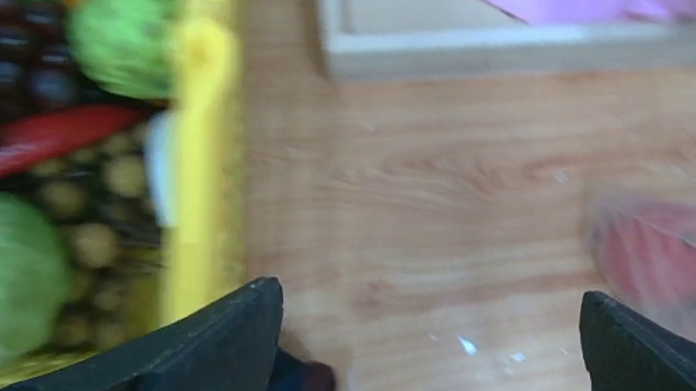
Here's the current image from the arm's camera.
[request] which way to nudge the arm for the pale green cabbage at x=24, y=274, left or right
[reply] left
[request] Test item: indicate whether the red chili at x=34, y=140 is located left or right of the gripper.
[reply] left
[request] Along the approach direction, how far is the pale green cabbage at x=24, y=274 past the fingertips? No need to be exact.
[reply] approximately 74 millimetres
